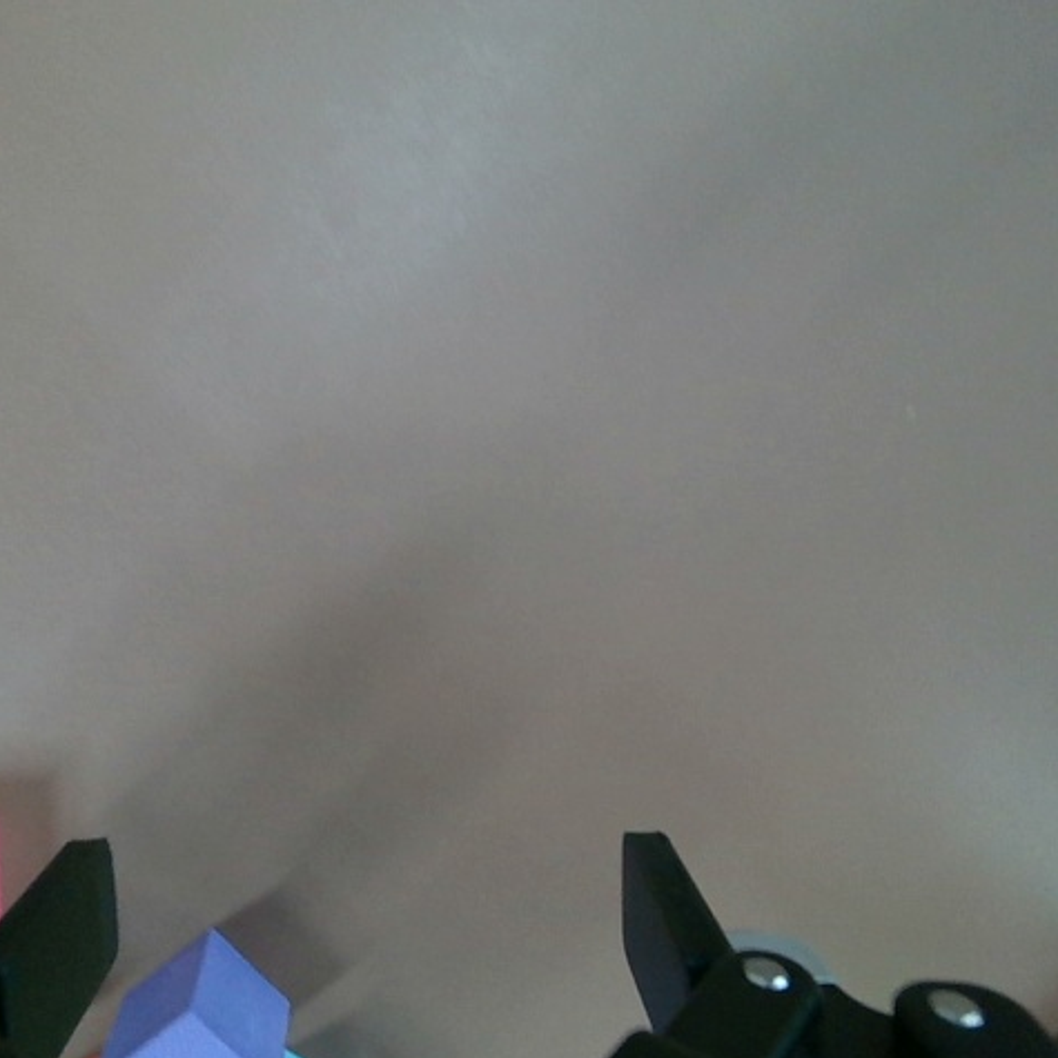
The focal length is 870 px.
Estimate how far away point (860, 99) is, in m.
0.377
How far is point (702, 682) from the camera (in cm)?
42.5
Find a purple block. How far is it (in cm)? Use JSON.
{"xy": [206, 1012], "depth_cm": 38.3}
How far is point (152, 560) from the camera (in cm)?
39.4
